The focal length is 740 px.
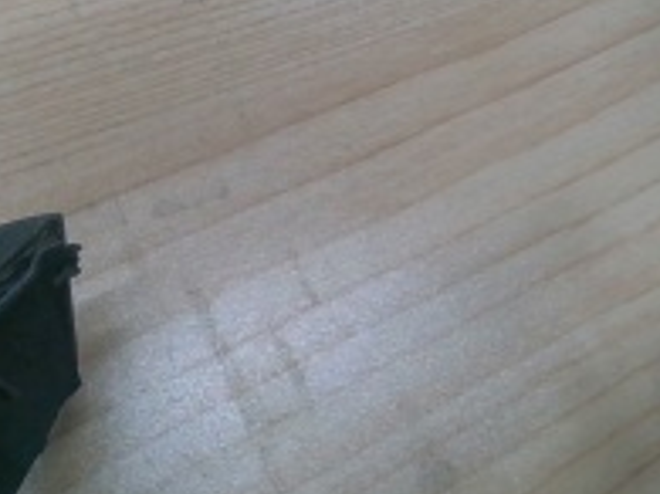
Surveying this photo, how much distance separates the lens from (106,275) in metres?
0.113

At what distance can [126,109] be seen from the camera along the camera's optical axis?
0.125 metres

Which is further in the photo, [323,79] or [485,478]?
[323,79]

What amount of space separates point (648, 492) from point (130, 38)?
0.113 m

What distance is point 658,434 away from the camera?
11.5cm

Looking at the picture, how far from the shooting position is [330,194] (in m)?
0.124

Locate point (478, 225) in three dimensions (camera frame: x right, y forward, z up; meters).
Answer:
(0.025, 0.125, 0.004)

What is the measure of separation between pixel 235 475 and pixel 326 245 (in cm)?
3.8

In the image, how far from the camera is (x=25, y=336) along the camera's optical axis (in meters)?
0.077

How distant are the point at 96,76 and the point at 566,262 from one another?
0.287 feet

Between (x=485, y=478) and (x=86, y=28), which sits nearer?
(x=485, y=478)

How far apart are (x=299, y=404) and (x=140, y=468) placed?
0.079 ft

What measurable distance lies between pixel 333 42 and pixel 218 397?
6.9 centimetres

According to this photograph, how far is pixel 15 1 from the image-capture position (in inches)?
5.17

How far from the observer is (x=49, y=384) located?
8.3 cm

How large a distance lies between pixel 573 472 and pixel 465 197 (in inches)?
1.82

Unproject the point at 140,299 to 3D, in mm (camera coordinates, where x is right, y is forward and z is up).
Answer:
(-29, 113, -8)

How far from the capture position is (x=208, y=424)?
107 mm

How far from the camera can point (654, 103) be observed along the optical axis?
141 millimetres

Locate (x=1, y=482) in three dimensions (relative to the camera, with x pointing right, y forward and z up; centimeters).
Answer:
(-3.3, 7.4, -2.4)
